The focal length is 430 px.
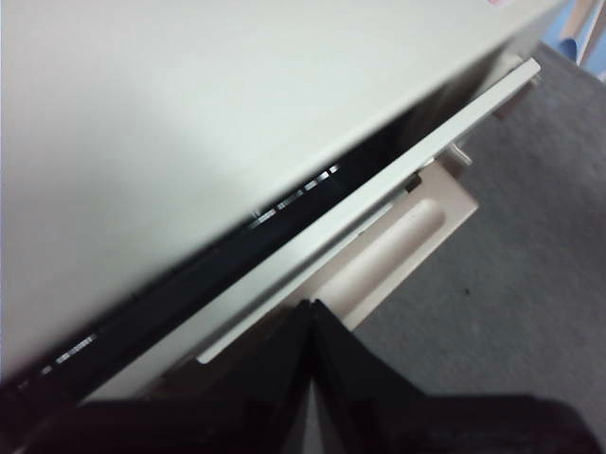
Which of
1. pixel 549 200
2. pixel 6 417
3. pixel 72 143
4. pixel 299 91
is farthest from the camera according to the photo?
pixel 549 200

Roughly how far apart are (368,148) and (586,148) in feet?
1.297

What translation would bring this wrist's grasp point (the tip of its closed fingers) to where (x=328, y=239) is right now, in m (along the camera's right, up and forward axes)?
(0.005, 0.026, 0.012)

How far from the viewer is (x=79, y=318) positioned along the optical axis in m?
0.113

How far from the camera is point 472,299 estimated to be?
0.349 m

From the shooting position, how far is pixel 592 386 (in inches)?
13.05

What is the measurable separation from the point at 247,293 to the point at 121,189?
5.1 centimetres

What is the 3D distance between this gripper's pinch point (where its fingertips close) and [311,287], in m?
0.022

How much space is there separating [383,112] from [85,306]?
0.383 feet

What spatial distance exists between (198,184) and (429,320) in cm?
25.3

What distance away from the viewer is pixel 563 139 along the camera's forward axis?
451 mm

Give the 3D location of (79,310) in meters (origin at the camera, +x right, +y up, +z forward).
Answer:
(-0.061, -0.022, 0.114)

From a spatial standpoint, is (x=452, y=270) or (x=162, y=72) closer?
(x=162, y=72)

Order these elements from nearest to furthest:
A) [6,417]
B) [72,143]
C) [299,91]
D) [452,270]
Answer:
[6,417], [72,143], [299,91], [452,270]

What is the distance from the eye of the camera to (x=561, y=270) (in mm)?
376

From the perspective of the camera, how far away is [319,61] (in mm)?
165

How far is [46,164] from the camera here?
0.132 m

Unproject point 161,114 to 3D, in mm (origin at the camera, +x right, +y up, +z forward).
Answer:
(-50, 38, 145)

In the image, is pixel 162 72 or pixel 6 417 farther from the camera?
pixel 162 72

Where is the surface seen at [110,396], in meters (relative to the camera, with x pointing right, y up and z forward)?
(-0.048, -0.041, 0.104)

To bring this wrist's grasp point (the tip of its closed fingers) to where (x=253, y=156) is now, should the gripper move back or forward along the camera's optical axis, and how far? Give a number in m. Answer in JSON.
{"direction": "forward", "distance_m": 0.018}

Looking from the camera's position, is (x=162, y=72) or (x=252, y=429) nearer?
(x=252, y=429)

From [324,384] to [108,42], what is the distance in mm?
141

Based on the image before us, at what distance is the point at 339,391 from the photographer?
8.2 cm

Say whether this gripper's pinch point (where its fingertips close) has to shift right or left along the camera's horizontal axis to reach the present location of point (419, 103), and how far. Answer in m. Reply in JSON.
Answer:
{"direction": "right", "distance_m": 0.043}

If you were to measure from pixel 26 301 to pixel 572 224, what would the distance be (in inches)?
16.89

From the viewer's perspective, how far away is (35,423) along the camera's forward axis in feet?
0.354
